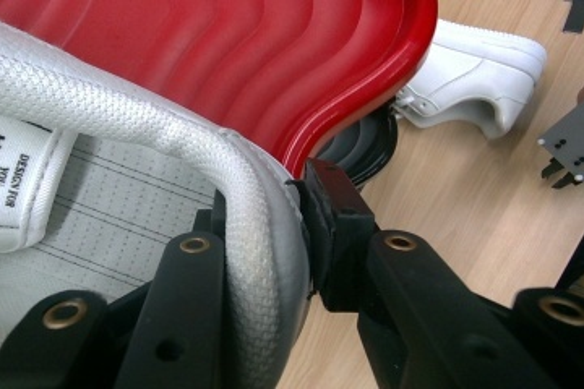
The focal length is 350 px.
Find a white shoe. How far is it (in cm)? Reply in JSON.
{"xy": [471, 85], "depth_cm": 40.4}
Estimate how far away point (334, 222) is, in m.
0.082
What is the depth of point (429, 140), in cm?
47.6
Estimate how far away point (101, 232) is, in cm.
15.3
